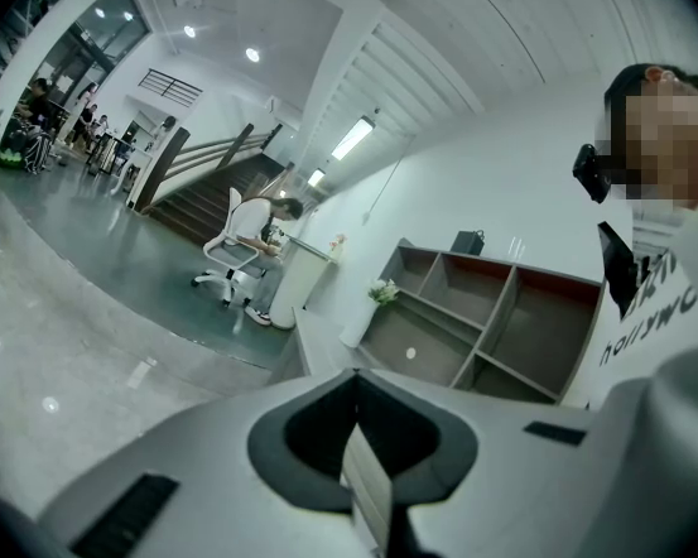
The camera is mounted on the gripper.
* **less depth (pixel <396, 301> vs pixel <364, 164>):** pixel <396, 301>
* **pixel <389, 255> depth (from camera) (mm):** 1336
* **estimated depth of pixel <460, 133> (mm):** 1194
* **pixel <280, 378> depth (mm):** 891
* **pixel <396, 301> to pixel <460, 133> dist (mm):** 1491
